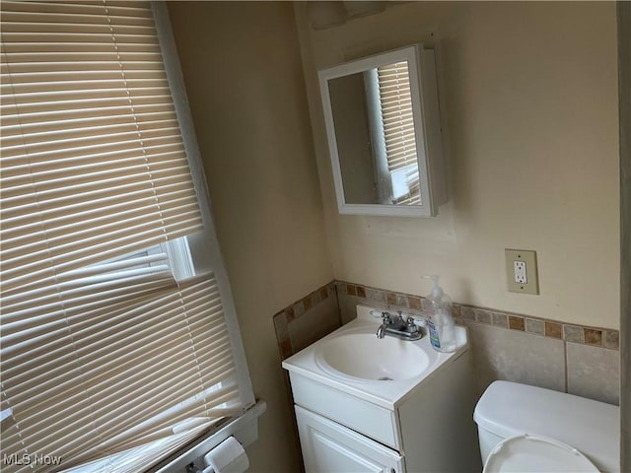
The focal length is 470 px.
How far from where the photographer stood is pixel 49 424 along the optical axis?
117 centimetres

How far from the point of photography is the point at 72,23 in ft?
3.84

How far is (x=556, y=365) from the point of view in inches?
56.8

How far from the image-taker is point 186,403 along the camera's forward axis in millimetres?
1476

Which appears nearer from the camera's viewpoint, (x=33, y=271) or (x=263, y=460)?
(x=33, y=271)

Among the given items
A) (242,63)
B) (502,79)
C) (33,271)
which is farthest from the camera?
(242,63)

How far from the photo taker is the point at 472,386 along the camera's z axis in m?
1.66

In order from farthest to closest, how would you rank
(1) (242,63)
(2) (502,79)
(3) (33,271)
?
1. (1) (242,63)
2. (2) (502,79)
3. (3) (33,271)

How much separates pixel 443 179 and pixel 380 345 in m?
0.65

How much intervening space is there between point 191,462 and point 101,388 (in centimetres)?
40

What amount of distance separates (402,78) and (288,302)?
2.93 feet

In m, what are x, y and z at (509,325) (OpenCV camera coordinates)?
(0.62, 0.29, 1.51)

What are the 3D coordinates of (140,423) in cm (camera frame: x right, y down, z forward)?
(-50, 53, 135)

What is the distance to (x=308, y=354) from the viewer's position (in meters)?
1.70

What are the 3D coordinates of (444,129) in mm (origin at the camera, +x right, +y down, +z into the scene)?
(403, -335, 1485)

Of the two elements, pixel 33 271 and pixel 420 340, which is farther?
pixel 420 340

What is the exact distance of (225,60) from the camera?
1.54 metres

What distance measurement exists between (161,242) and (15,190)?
0.39m

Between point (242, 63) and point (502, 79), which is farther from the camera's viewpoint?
point (242, 63)

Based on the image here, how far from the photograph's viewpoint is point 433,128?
4.77ft

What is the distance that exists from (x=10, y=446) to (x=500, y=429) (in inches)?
48.7

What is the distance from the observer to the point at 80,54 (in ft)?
3.91

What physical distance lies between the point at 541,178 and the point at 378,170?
0.50 metres
